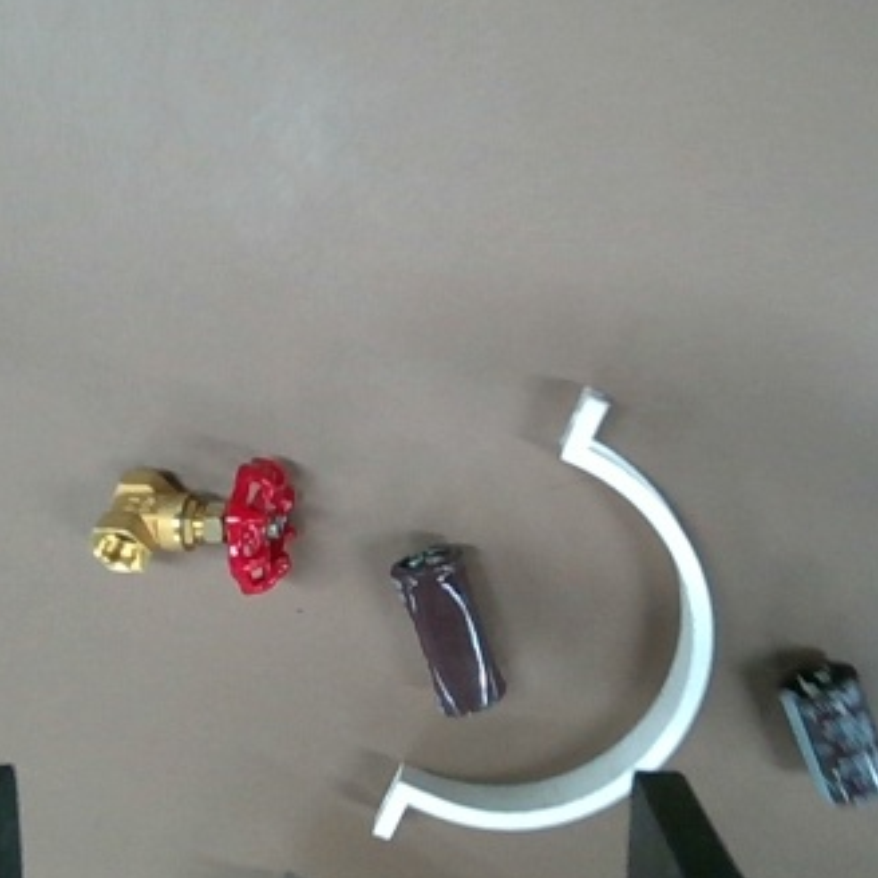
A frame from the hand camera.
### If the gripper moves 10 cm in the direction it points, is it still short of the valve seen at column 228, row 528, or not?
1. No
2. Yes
2.

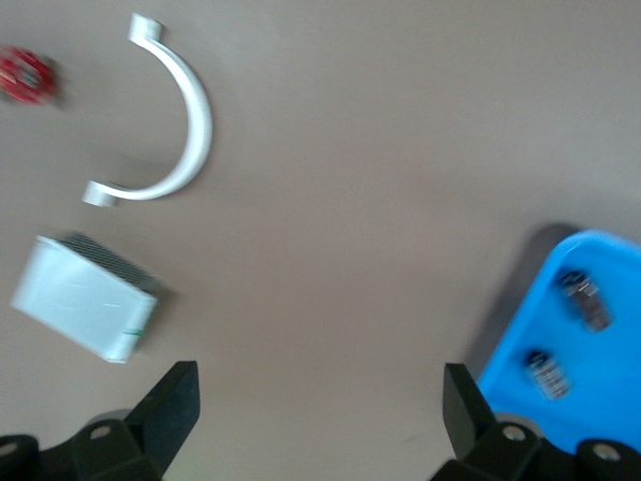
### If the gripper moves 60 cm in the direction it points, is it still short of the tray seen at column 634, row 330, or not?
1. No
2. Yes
1.

